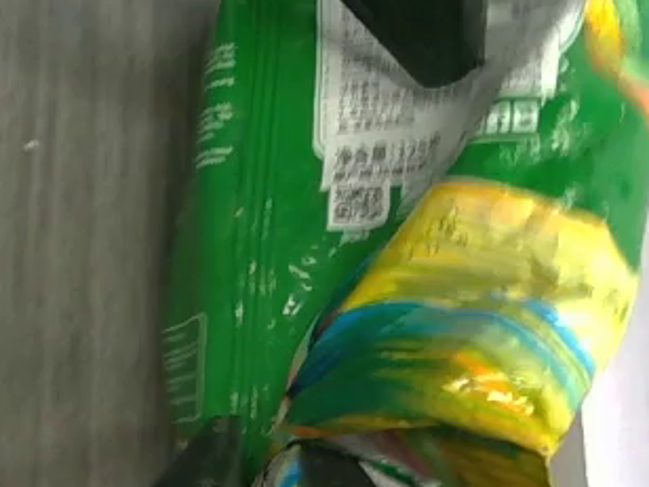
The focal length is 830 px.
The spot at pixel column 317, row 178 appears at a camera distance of 15 cm.
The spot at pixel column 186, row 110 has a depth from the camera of 22 cm.
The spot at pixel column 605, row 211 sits 14 cm from the camera.
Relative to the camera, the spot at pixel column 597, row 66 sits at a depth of 14 cm.
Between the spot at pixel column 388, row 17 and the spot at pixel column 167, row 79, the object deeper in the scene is the spot at pixel column 167, row 79.
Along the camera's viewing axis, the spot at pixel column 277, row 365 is 14 cm out.
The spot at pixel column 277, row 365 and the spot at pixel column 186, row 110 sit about 10 cm from each other.
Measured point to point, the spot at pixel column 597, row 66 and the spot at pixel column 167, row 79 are 11 cm apart.
